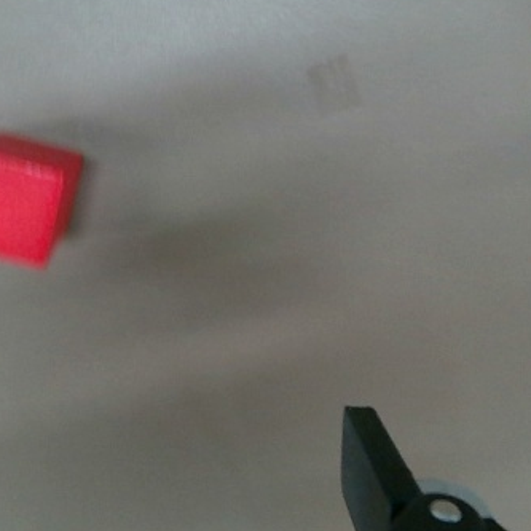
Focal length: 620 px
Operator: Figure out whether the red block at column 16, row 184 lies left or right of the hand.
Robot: Left
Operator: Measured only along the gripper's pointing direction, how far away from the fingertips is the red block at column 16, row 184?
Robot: 13.1cm
